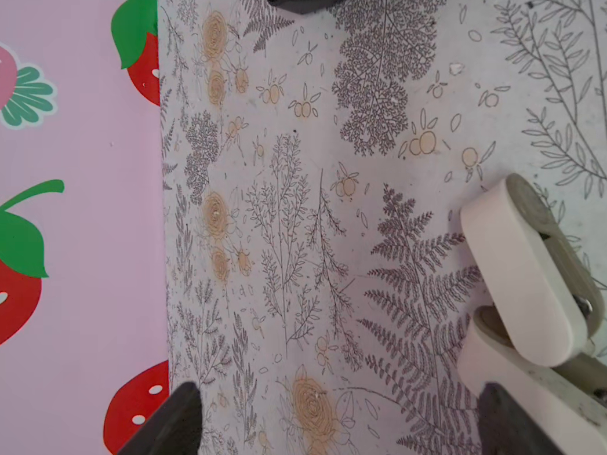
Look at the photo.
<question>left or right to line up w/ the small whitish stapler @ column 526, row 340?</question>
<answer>right</answer>
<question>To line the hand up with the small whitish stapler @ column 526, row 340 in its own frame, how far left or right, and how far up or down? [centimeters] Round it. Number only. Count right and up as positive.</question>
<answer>(7, -2)</answer>
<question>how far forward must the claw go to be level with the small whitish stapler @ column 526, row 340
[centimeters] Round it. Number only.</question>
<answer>4</answer>
